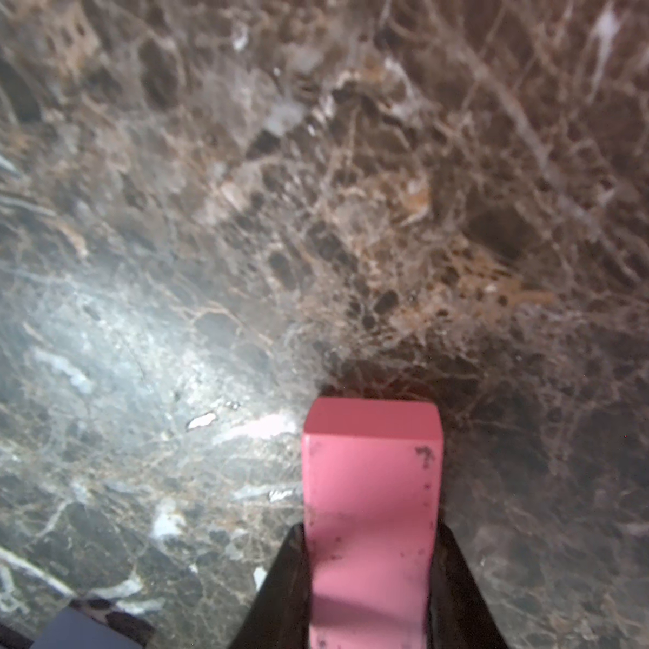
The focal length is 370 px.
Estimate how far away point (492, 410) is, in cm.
8.3
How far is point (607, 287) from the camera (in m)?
0.073
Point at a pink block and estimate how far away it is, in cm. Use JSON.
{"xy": [373, 444], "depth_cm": 7.1}
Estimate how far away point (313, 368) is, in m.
0.083
